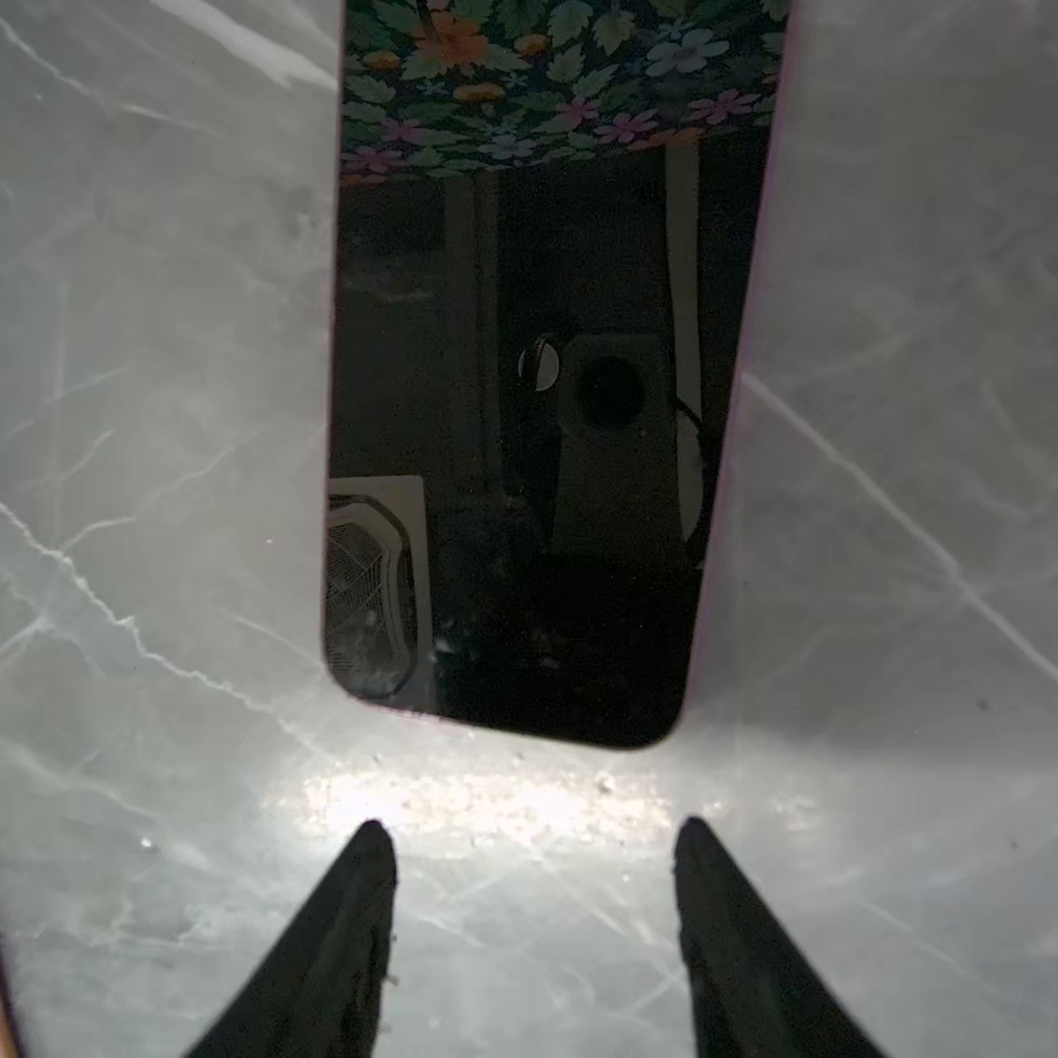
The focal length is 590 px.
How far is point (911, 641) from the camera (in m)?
0.111
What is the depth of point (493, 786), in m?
0.127
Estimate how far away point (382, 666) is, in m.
0.120
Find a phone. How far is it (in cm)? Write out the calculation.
Position in the image: (555, 137)
Opposite edges: (334, 344), (733, 376)
Apparent span = sqrt((733 - 334)^2 + (376 - 344)^2) = 400 px
Actual span: about 7.5 cm
Distance = focal length * actual span / apparent span = 590 * 7.5 / 400 = 11.1 cm
